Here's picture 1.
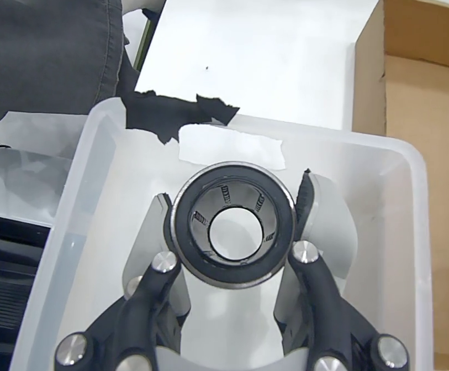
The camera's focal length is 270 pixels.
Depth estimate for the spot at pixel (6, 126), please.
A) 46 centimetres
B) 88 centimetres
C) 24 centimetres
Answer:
B
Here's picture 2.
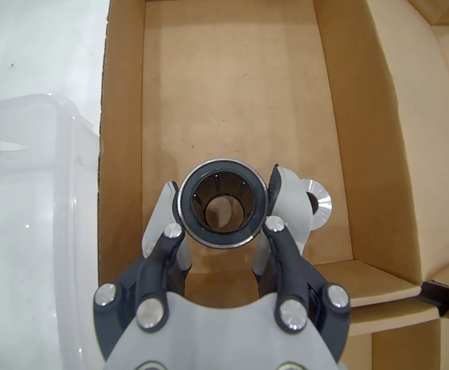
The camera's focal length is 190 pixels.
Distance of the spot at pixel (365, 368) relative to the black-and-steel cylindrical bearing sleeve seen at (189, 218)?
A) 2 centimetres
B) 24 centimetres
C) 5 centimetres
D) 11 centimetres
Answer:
B
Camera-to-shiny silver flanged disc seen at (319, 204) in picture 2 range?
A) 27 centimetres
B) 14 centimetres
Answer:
B
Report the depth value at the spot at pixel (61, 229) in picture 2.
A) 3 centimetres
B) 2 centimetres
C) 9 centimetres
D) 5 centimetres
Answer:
C
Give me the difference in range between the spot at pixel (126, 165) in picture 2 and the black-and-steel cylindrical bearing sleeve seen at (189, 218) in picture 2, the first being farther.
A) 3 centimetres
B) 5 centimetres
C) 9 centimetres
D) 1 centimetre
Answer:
B
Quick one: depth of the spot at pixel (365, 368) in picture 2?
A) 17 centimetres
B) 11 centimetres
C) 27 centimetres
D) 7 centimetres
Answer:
A
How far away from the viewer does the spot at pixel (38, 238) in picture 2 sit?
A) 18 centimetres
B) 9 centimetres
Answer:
A
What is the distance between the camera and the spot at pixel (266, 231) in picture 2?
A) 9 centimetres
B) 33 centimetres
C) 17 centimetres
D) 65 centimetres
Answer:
A
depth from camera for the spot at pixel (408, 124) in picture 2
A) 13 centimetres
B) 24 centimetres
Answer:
A
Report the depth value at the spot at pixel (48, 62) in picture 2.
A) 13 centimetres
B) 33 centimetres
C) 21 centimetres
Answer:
C
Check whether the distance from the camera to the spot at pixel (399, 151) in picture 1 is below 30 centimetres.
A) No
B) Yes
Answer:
B
